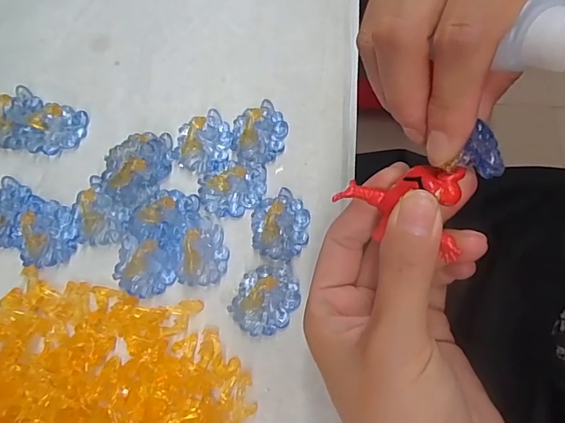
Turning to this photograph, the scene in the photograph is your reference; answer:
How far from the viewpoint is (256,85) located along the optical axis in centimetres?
25.8

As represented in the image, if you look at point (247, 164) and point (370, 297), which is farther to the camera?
point (247, 164)

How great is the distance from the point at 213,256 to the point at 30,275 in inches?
3.69

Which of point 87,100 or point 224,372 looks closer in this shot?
point 224,372

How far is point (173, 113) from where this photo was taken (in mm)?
252

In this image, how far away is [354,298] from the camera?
17.2cm

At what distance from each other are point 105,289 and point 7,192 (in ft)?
0.264

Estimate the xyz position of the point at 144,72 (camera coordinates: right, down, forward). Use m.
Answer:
(-0.085, -0.085, 0.261)

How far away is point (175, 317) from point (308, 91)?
0.150m

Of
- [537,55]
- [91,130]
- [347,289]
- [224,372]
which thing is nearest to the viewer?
[537,55]

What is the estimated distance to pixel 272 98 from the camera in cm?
25.6

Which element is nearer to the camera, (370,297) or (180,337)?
(370,297)

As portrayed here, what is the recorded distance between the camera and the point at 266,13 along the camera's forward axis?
0.275 meters

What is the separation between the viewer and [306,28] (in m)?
0.270

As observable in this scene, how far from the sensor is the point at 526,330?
0.236 metres

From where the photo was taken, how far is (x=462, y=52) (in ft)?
0.403

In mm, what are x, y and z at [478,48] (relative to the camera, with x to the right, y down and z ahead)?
(56, -47, 121)

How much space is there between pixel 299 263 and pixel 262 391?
6.5cm

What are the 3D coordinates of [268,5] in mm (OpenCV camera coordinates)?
(-9, -135, 277)

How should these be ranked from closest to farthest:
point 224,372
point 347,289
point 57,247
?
1. point 347,289
2. point 224,372
3. point 57,247

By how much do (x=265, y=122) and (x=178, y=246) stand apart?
0.288 ft

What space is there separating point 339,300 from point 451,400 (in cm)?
5.4

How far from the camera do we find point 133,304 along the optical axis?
0.703 feet
